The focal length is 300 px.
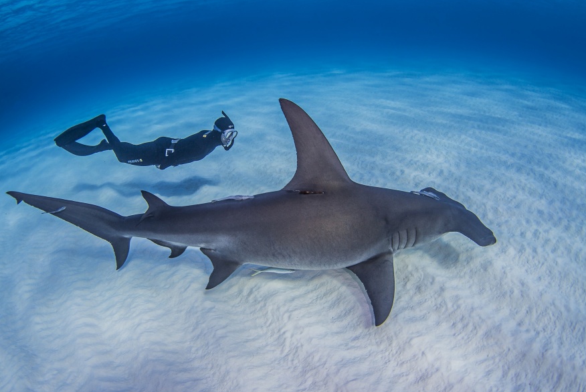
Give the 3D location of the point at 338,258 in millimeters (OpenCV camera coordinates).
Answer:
(414, 579, 2765)

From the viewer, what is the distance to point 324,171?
289 centimetres

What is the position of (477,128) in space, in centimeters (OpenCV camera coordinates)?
(455, -166, 760)

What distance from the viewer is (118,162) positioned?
321 inches

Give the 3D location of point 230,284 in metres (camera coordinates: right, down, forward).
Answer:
(-0.74, 1.04, 3.46)

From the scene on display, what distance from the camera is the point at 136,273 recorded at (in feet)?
12.9

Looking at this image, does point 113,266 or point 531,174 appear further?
point 531,174

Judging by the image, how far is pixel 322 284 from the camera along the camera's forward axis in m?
3.26

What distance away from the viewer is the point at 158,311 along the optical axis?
130 inches

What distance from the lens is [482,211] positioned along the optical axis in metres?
4.24

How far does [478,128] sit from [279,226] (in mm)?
7054

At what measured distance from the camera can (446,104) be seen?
9871 mm

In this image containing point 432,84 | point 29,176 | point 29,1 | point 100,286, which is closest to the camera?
point 100,286

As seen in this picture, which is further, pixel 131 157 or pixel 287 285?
pixel 131 157

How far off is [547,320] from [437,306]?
90 centimetres

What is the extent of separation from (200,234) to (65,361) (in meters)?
2.02

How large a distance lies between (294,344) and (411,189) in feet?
10.7

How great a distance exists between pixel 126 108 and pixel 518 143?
61.6ft

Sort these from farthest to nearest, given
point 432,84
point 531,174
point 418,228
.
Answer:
point 432,84, point 531,174, point 418,228

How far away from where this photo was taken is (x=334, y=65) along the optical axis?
76.9 feet

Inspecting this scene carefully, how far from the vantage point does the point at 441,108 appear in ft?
30.9

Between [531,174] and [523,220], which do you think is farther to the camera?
[531,174]

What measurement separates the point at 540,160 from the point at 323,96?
25.4ft
